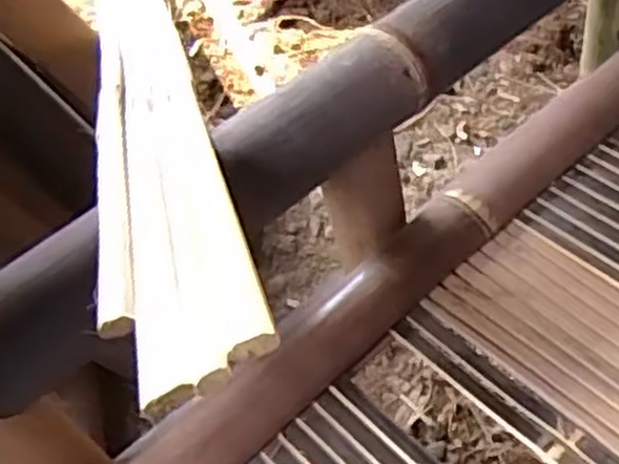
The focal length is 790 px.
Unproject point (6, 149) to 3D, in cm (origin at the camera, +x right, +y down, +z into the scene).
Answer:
(-26.5, -7.4, 75.3)

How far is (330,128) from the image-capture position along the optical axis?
48.2 cm

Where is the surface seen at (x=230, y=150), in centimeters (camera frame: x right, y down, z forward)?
(-4.4, -4.7, 46.6)

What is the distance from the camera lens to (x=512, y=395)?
0.491m

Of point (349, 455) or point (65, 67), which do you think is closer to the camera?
point (349, 455)

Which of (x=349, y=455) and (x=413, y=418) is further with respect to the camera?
(x=413, y=418)

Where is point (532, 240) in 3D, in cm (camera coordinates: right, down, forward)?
(16.3, 0.7, 56.2)

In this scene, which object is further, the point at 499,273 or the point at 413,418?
the point at 413,418

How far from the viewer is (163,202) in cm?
40.7

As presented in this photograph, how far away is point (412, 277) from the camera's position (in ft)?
1.773

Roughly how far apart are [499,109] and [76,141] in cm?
55.1

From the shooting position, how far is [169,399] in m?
0.268

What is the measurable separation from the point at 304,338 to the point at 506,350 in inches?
5.23

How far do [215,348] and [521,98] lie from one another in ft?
2.944

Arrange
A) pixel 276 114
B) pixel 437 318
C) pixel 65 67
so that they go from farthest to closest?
pixel 65 67 → pixel 437 318 → pixel 276 114

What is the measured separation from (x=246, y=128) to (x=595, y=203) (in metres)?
0.271

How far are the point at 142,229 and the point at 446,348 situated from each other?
0.749 feet

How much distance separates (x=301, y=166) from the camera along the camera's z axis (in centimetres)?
47.5

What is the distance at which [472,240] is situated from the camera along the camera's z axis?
55.8 cm

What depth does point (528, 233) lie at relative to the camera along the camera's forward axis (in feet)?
1.857

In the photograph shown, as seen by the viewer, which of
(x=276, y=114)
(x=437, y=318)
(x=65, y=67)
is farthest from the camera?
(x=65, y=67)

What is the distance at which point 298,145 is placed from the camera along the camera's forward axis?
18.65 inches

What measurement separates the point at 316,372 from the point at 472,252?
0.460 feet
